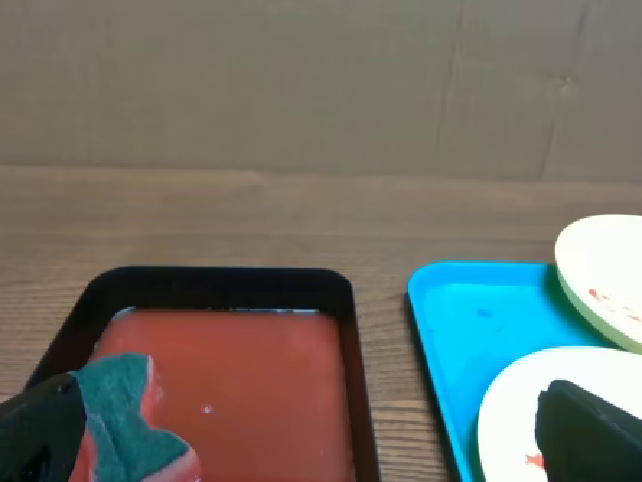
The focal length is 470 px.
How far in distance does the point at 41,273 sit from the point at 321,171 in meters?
0.348

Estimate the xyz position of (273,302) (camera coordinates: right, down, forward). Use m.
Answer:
(-0.037, 0.047, 0.362)

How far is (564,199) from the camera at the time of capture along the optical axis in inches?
22.56

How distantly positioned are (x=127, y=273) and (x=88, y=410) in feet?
0.402

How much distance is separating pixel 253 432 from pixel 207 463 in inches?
1.22

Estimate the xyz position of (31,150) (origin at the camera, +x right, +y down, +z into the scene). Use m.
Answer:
(-0.381, -0.119, 0.603)

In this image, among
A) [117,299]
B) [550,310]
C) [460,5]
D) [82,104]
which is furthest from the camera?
[82,104]

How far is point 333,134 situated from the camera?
1.958ft

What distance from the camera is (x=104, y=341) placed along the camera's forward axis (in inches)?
13.00

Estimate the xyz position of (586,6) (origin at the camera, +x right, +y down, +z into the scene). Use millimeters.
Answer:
(300, -266, 528)

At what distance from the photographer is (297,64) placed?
55.3 cm

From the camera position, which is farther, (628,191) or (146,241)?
(628,191)

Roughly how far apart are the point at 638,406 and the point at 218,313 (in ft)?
0.951

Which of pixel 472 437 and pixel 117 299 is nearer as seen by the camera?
pixel 472 437

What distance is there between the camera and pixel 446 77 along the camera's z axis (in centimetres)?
56.4

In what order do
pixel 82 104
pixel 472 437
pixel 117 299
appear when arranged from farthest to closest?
pixel 82 104, pixel 117 299, pixel 472 437

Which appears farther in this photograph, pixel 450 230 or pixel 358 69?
pixel 358 69

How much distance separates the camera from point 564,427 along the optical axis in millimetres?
87

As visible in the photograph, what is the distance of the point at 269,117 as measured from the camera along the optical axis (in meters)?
0.585

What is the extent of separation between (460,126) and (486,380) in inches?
14.63

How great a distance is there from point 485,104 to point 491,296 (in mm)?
290

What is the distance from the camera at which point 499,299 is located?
39.2 cm

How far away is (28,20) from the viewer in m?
0.525
